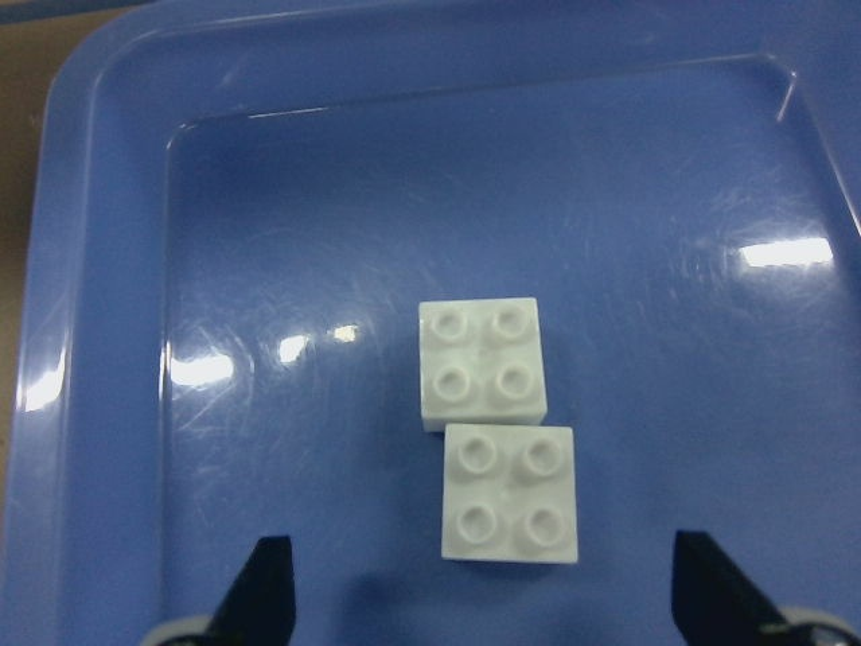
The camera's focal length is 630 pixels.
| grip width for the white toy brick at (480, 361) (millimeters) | 32 |
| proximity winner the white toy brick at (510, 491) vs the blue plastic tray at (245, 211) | white toy brick |
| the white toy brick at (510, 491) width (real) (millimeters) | 32 |
